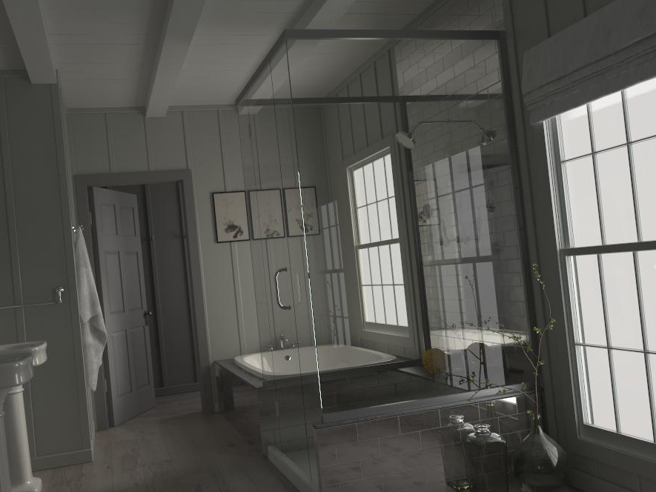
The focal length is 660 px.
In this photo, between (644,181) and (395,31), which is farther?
(395,31)

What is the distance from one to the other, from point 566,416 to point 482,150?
140 cm

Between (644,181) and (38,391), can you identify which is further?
(38,391)

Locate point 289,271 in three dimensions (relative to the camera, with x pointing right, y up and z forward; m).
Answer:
(-0.20, -0.14, 3.46)

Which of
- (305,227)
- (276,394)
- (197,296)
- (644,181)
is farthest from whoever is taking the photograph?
(197,296)

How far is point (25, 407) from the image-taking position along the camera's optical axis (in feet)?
14.3

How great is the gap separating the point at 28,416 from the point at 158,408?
195cm

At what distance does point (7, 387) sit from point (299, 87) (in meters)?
1.97

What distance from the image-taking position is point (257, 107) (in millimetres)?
3804

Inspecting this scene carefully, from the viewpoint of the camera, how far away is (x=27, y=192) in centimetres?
445

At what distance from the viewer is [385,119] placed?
3.33 metres

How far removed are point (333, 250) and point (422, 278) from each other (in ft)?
1.62

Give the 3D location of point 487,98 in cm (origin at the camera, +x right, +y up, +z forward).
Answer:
(84, 77, 353)

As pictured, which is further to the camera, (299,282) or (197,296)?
(197,296)

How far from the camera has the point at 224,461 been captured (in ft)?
13.9

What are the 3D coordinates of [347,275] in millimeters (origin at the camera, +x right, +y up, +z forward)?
(92, -143, 3208)

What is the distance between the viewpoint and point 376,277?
3.26m

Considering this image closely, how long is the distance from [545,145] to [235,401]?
299 centimetres

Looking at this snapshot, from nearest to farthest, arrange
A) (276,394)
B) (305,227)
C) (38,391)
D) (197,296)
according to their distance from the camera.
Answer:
(305,227) < (276,394) < (38,391) < (197,296)

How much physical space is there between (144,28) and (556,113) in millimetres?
2474

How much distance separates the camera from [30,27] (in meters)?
3.55

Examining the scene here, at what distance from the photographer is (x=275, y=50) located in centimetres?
335

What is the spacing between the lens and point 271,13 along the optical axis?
4.03 meters
